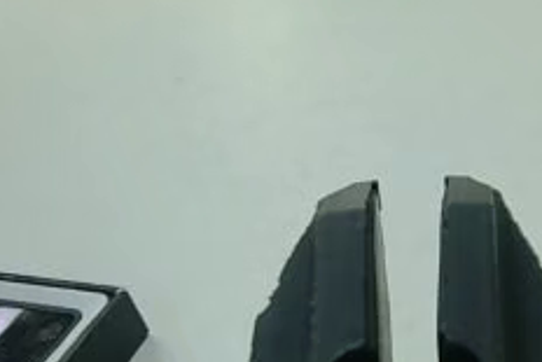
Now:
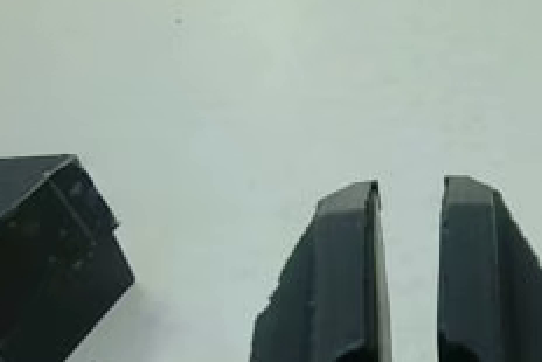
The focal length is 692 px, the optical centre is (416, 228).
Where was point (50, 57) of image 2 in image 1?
[57, 118]
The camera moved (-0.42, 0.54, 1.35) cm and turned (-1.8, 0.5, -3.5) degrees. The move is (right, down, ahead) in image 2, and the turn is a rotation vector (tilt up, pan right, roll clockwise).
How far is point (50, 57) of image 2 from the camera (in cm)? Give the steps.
Same point in image 1: (57, 118)
Lens distortion: small
Corrected for the turn = (57, 118) rotated by (1.8, -0.5, 3.5) degrees = (55, 73)
Shift in y = 73 − 57 = 16 px
Pixels from centre = 73 − 228 = -155 px
Depth = (focal length × move down − pixels from centre × move ahead) ÷ shift = (692 × 0.54 − (-155) × 1.35) ÷ 16 = (373.68 − (-209.25)) ÷ 16 = 582.93 ÷ 16 = 36.4 cm
